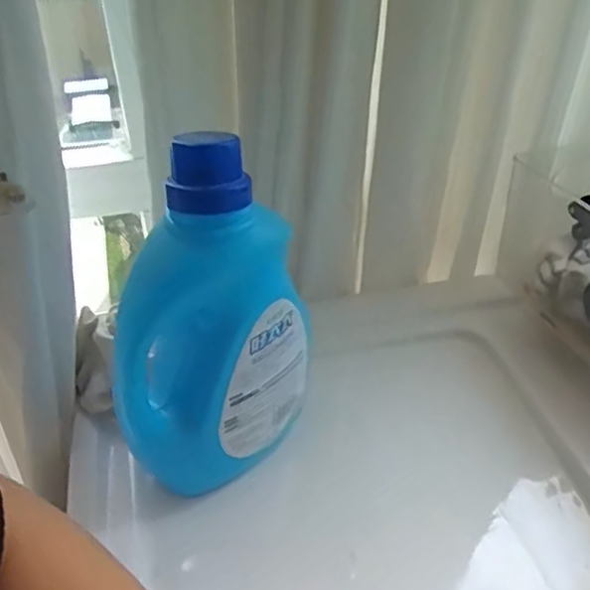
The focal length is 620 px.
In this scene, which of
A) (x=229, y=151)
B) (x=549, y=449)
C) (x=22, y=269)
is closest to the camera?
(x=229, y=151)

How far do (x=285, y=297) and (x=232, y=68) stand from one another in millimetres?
199

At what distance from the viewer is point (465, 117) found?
615 millimetres

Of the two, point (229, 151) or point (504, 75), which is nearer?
point (229, 151)

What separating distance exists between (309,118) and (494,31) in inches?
7.29

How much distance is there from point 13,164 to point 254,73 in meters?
0.206

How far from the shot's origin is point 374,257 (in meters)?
0.713

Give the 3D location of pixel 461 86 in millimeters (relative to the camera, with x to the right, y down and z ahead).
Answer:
(156, -195, 585)

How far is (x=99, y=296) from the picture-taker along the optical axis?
3.253 feet

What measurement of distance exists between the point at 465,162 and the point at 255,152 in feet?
0.763

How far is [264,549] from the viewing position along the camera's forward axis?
2.190 ft

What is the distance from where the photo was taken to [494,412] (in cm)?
67.9

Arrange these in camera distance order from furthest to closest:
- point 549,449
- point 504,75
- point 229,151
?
1. point 549,449
2. point 504,75
3. point 229,151

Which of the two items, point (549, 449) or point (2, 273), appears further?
point (549, 449)

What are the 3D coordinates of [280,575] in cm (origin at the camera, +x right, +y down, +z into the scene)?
(-1.5, 30.1, 67.0)

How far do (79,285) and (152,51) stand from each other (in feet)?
1.908

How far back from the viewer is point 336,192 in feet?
2.077

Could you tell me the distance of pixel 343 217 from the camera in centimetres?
66.4

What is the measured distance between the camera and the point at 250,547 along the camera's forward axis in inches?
26.12

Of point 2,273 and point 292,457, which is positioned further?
point 292,457

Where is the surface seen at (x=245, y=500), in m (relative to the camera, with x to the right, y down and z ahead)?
(-0.052, 0.218, 0.665)

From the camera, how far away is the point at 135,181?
0.737m

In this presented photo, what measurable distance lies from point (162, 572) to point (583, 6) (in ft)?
2.206
